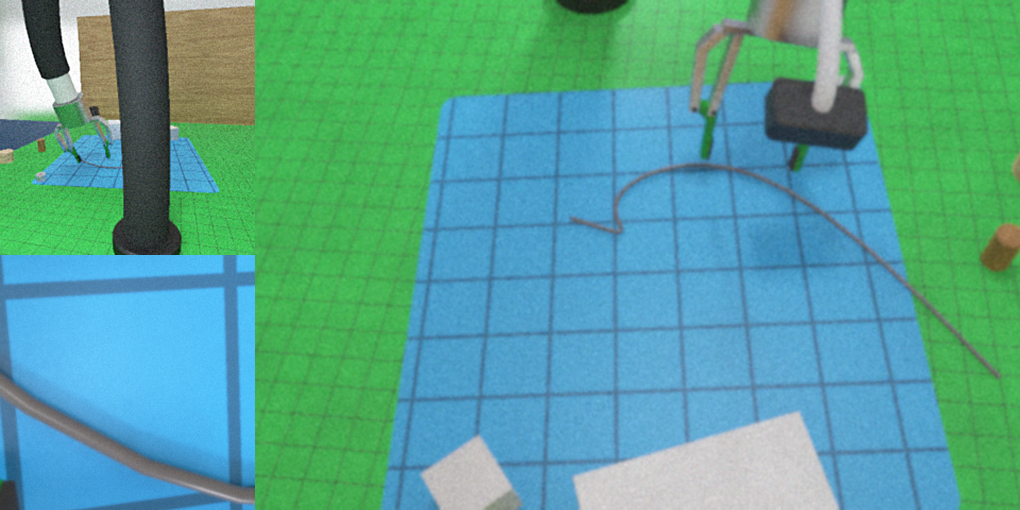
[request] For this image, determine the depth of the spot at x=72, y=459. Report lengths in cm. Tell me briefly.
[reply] From the lens, the spot at x=72, y=459 is about 11.6 centimetres away.
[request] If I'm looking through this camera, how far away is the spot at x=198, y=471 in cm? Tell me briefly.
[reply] The range from the camera to the spot at x=198, y=471 is 12.2 centimetres.
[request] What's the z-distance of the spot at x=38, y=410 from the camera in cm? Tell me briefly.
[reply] The spot at x=38, y=410 is at a depth of 10.9 centimetres.
